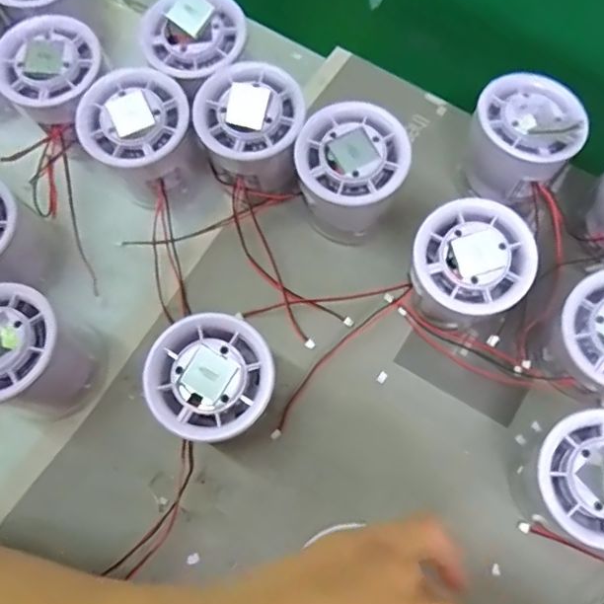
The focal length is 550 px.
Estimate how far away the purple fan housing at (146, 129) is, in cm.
30.9
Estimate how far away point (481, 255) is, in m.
0.261
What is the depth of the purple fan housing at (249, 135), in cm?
30.8
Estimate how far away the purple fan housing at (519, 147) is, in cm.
30.8
